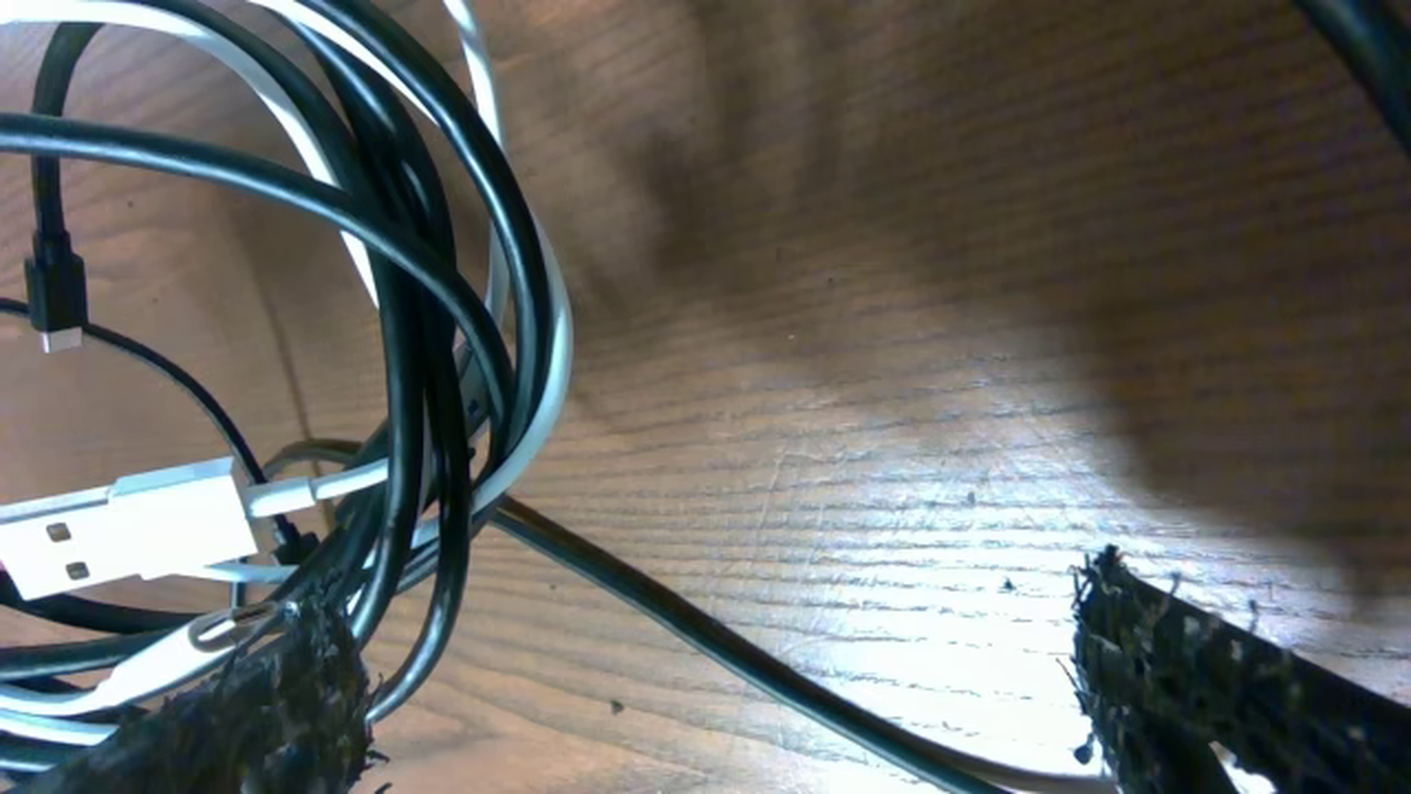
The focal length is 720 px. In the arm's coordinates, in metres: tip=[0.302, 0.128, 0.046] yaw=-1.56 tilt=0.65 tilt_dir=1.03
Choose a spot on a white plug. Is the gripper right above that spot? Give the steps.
White plug: at (159, 526)
Where the gripper would land: (856, 543)
Error right in the image ≈ -0.108 m
Error up in the image ≈ 0.005 m
Image right, in the arm's axes = (cos(yaw), sin(yaw)) = (cos(-1.56), sin(-1.56)) = (0.011, -1.000)
Image up, in the arm's axes = (-sin(yaw), cos(yaw)) = (1.000, 0.011)
Move = error right × image right + error up × image up = -0.108 × (0.011, -1.000) + 0.005 × (1.000, 0.011) = (0.004, 0.108) m
Goal = tip + move = (0.302, 0.128) + (0.004, 0.108) = (0.306, 0.236) m
Distance to move = √(0.004² + 0.108²) = 0.108 m
Lined up (within 0.02 m)? 0.108 ≥ 0.02, so no
